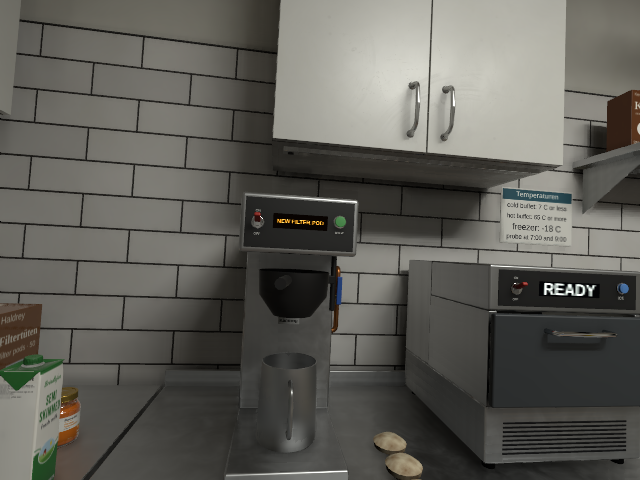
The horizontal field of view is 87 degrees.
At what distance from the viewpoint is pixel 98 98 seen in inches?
42.97

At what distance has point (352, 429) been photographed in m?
0.865

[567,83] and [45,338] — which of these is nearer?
[45,338]

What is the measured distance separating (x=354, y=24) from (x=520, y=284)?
0.744m

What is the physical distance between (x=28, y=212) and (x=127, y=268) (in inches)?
13.39

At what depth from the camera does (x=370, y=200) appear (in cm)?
120.2

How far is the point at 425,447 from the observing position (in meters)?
0.799

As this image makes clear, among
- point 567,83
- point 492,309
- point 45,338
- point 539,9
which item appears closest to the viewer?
point 492,309

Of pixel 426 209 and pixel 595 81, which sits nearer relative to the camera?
pixel 426 209

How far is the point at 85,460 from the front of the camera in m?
0.688

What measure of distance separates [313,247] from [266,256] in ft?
0.860

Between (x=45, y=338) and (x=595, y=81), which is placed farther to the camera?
(x=595, y=81)

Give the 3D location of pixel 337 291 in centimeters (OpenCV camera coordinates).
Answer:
(5.5, 16.1, 105.7)

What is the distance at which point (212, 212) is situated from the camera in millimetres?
1127

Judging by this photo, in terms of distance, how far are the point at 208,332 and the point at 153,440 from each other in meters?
0.374

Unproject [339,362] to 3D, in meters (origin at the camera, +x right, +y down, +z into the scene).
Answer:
(0.067, 0.422, 1.167)

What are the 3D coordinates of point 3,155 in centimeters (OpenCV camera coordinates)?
(-98.0, -26.2, 104.8)

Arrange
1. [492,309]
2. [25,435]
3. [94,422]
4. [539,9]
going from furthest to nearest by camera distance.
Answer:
[539,9] > [94,422] > [492,309] > [25,435]

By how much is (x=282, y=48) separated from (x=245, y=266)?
0.656 metres

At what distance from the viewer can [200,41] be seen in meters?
1.149

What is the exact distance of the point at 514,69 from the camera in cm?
92.7

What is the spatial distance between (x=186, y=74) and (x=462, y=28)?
33.79 inches

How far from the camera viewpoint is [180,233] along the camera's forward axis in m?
1.113
